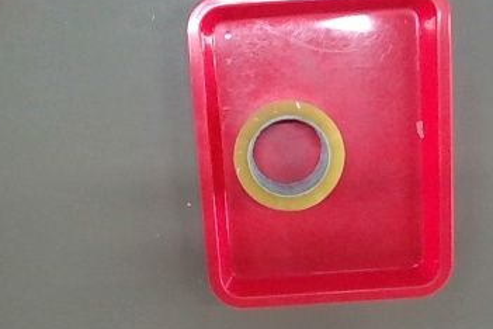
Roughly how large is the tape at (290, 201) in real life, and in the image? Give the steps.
True size ≈ 10.8 cm
Edges: (290, 101), (290, 210)
Size in the image = 210 − 101 = 109 px
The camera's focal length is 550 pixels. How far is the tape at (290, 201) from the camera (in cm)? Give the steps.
Distance = focal length × true size ÷ size in the image = 550 × 10.8 ÷ 109 = 54.5 cm
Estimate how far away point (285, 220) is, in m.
0.605
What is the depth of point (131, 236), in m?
0.613
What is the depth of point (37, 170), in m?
0.602
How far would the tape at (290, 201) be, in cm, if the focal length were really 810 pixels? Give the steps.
Distance = focal length × true size ÷ size in the image = 810 × 10.8 ÷ 109 = 80.3 cm
